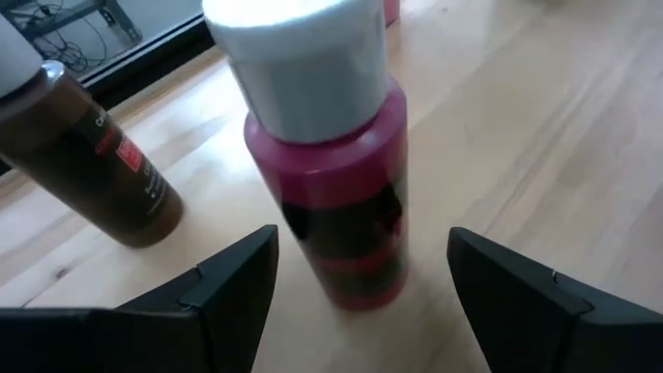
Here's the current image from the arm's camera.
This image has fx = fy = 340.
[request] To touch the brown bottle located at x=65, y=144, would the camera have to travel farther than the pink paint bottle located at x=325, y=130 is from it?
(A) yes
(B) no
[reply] (A)
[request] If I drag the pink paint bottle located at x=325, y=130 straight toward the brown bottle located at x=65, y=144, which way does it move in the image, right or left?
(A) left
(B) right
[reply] (A)
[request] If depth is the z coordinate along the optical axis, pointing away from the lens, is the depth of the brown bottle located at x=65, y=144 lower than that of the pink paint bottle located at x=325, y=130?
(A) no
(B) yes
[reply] (A)
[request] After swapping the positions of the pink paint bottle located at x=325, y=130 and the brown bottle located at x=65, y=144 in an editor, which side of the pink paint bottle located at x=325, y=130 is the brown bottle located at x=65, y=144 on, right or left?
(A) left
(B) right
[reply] (B)
